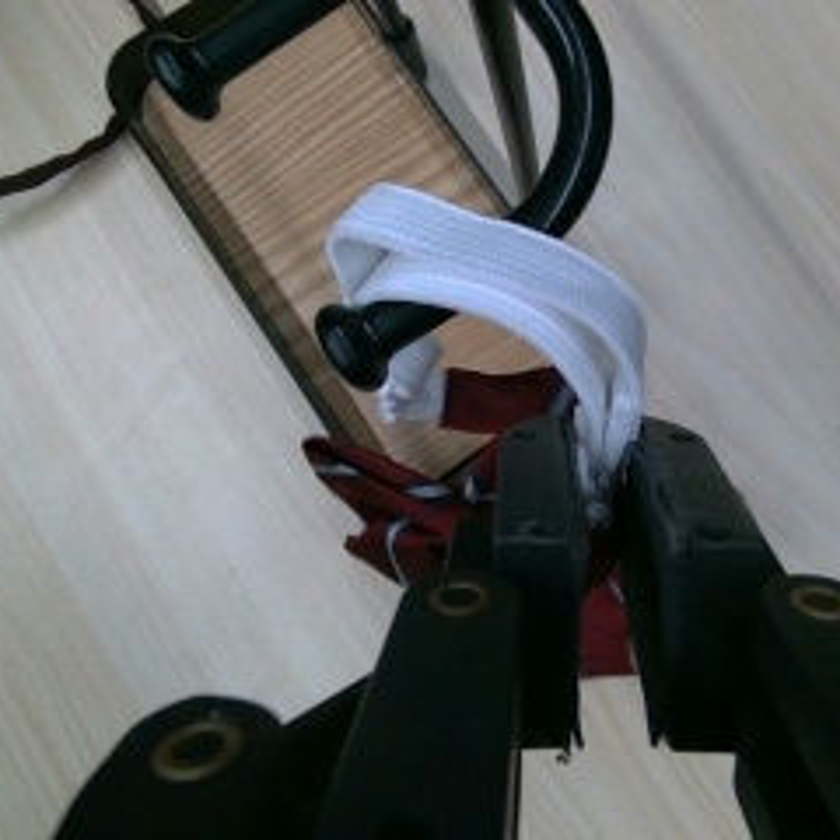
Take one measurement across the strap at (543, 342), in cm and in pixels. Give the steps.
True span ≈ 4.2 cm
Endpoints: (369, 191), (638, 425)
Apparent span = √((638 - 369)² + (425 - 191)²) = 357 px
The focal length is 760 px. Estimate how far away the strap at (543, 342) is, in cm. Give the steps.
Distance = focal length · true span / apparent span = 760 · 4.2 / 357 = 8.9 cm
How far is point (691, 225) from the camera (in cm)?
29.8
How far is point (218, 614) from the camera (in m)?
0.290
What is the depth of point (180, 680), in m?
0.289
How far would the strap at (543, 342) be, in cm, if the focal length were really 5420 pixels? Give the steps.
Distance = focal length · true span / apparent span = 5420 · 4.2 / 357 = 63.8 cm
